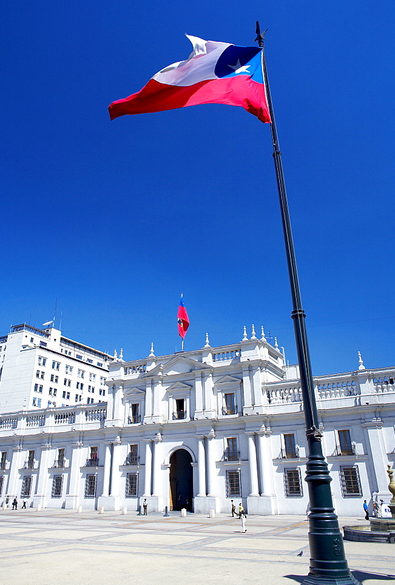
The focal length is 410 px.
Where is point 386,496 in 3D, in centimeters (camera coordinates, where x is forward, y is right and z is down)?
(2973, 1366, 1472)

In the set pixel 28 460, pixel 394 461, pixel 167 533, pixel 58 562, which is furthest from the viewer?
pixel 28 460

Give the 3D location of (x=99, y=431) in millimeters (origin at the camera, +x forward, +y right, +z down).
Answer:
(44337, -10507, 15032)

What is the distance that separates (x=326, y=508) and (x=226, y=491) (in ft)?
105

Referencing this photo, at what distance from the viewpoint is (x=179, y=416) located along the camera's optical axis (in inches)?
1622

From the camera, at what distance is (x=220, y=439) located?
3826 cm

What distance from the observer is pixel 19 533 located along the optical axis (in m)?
24.1

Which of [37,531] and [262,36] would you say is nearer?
[262,36]

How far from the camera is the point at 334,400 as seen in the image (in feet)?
112

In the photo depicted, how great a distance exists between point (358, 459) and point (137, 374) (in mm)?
23312

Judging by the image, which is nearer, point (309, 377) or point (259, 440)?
point (309, 377)

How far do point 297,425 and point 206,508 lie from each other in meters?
10.9

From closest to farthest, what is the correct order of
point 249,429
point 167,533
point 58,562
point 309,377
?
point 309,377 → point 58,562 → point 167,533 → point 249,429

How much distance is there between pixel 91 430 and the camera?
44.9 m

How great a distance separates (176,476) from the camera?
42015mm

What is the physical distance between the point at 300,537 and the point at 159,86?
21.4 m

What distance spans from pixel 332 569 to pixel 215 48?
44.7 ft

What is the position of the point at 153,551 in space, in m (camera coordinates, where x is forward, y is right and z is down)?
(17.13, -1.82, 10.79)

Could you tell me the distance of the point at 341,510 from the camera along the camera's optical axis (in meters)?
31.1

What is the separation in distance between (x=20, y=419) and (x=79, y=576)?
44.0m

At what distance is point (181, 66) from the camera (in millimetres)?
12818

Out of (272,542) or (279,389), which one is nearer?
(272,542)

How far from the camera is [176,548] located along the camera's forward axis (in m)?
17.9
